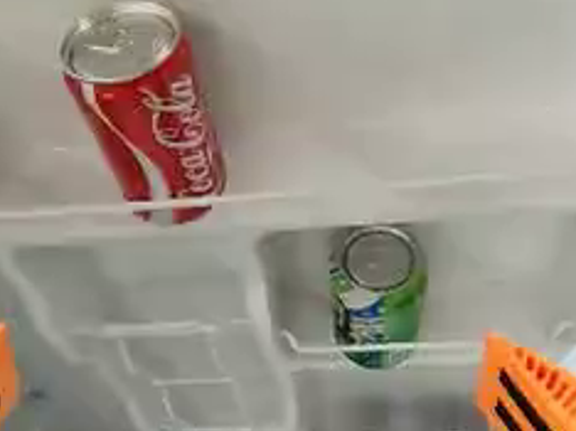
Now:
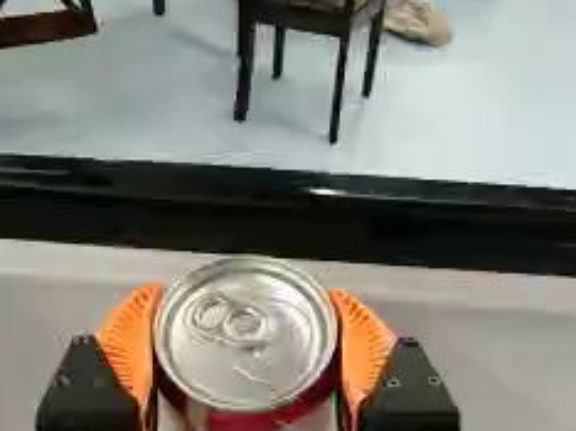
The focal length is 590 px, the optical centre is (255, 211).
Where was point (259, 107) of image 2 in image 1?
out of view
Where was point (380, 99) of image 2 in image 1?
out of view
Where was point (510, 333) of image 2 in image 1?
out of view
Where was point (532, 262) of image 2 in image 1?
out of view
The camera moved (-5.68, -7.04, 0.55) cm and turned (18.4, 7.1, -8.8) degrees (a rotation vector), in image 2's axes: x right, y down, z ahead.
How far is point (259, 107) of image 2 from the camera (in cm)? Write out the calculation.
In image 1: out of view, so can't triangulate
Estimated depth ≈ 217.7 cm
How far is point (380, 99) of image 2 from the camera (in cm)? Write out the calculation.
In image 1: out of view, so can't triangulate
Estimated depth ≈ 228.3 cm
